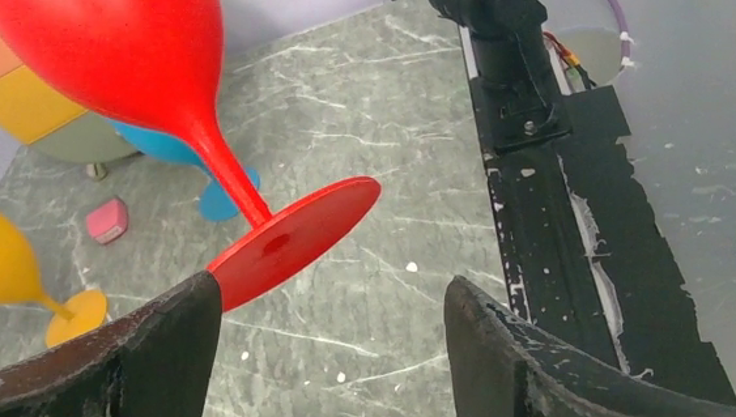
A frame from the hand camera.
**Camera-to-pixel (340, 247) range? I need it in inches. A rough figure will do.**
20 inches

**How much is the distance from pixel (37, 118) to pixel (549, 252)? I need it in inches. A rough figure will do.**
23 inches

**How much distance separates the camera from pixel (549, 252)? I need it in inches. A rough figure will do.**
17 inches

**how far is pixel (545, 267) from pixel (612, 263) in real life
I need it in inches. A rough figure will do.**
2 inches

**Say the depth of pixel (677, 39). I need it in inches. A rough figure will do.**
20 inches

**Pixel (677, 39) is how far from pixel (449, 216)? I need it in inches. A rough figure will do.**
11 inches

